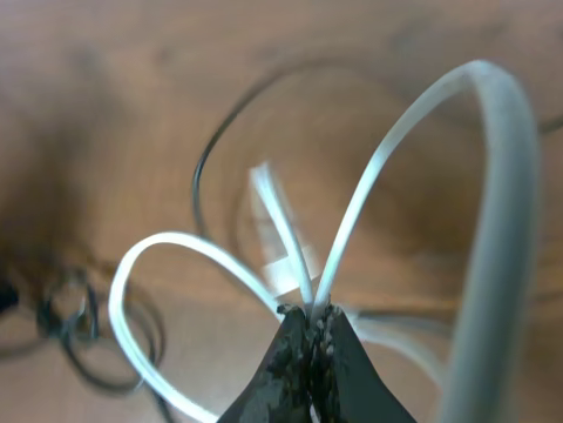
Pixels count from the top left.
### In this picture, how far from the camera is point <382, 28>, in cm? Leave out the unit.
35.9

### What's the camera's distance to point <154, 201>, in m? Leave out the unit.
0.340

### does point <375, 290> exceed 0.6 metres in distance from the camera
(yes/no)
no

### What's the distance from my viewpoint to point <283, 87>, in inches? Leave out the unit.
14.0

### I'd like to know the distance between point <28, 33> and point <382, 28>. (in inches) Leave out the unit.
14.6

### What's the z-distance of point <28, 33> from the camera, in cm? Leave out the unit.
42.0

